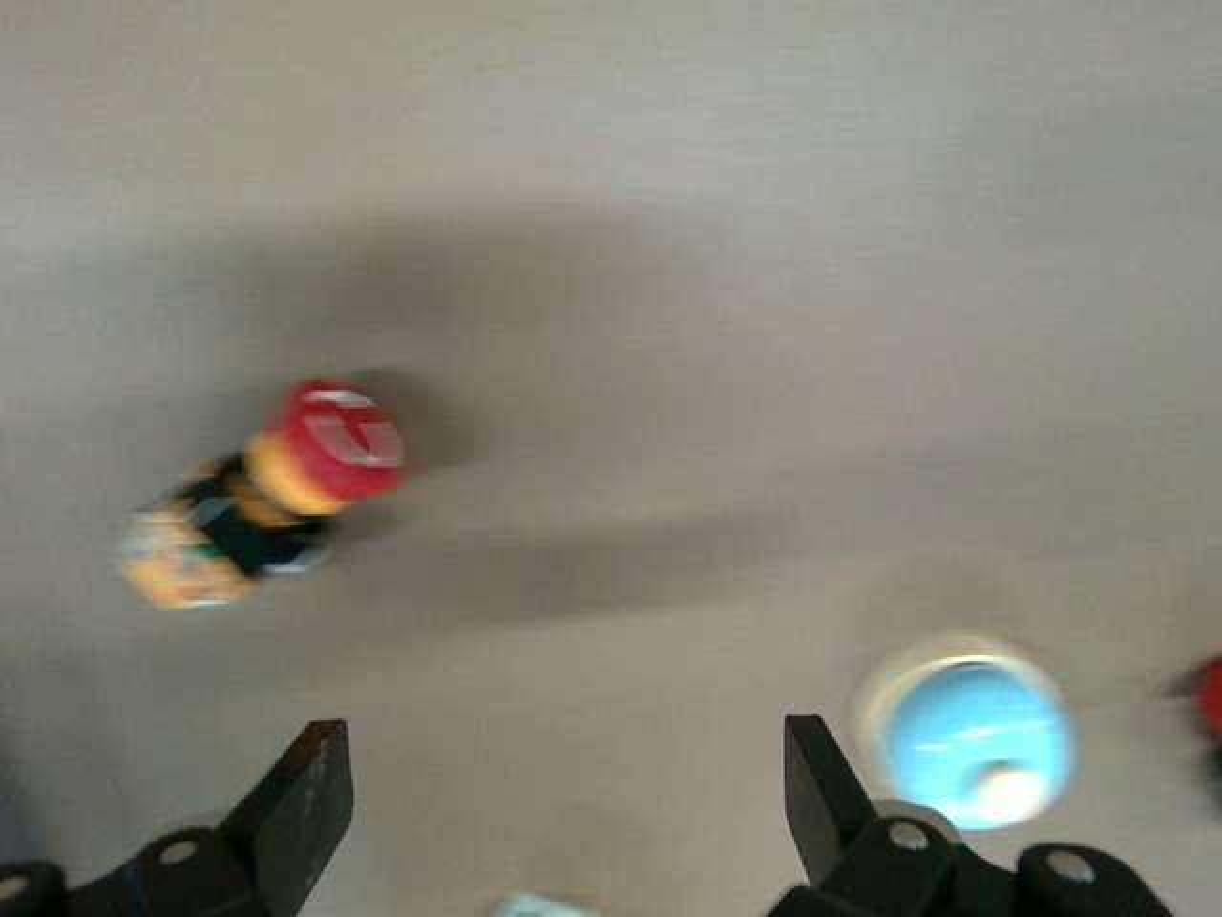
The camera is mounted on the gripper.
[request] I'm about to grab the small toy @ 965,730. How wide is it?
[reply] Just about 6.3 cm.
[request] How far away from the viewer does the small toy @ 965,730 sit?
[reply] I'd say 23.6 cm.
